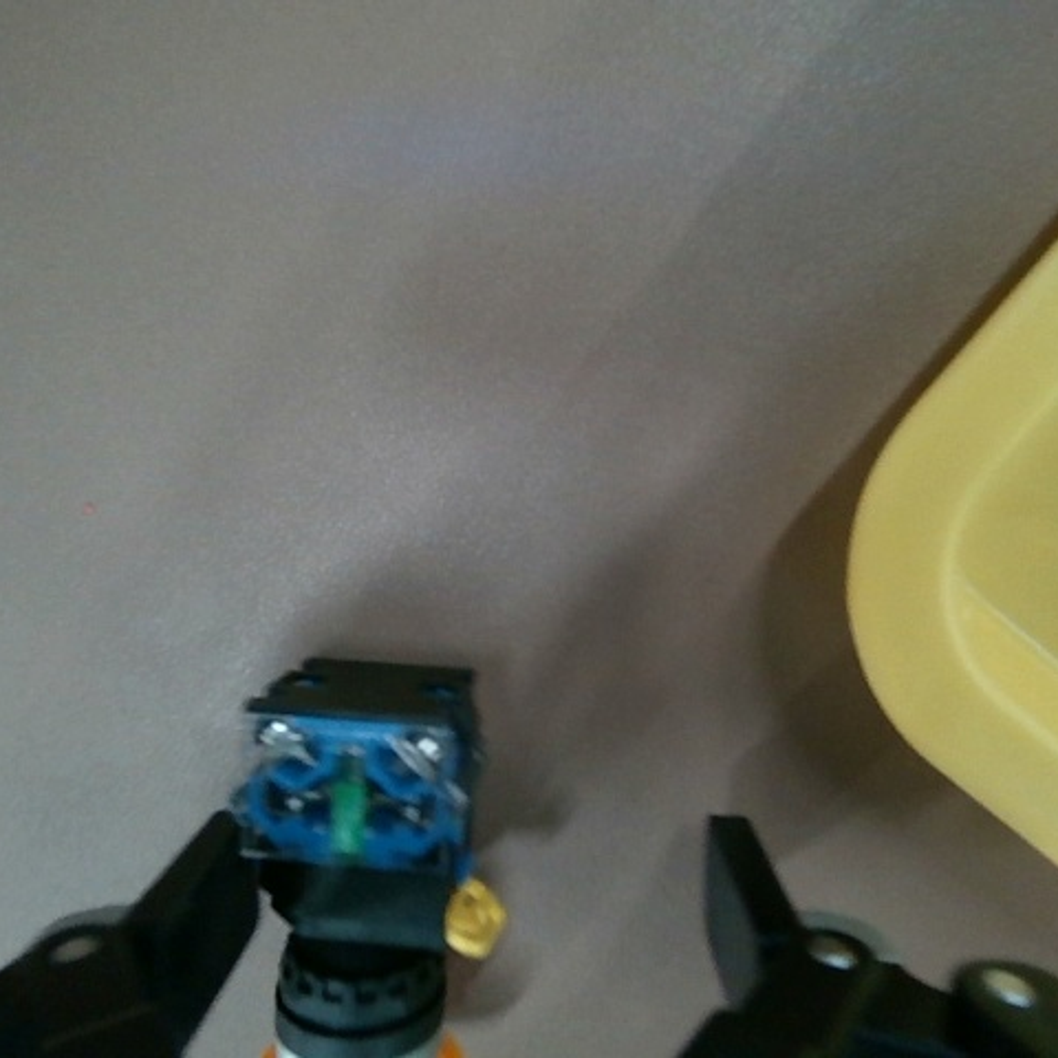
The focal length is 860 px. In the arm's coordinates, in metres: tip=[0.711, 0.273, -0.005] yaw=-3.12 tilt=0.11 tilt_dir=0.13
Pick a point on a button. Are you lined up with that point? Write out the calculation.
Button: at (360, 801)
Where the gripper would land: (491, 842)
Error right in the image ~ -0.013 m
Error up in the image ~ 0.024 m
Image right, in the arm's axes = (cos(yaw), sin(yaw)) = (cos(-3.12), sin(-3.12)) = (-1.000, -0.022)
Image up, in the arm's axes = (-sin(yaw), cos(yaw)) = (0.022, -1.000)
Move = error right * image right + error up * image up = -0.013 * (-1.000, -0.022) + 0.024 * (0.022, -1.000) = (0.014, -0.024) m
Goal = tip + move = (0.711, 0.273) + (0.014, -0.024) = (0.725, 0.249) m
Distance to move = sqrt(0.014**2 + (-0.024)**2) = 0.028 m
Lined up (within 0.02 m)? 0.028 >= 0.02, so no
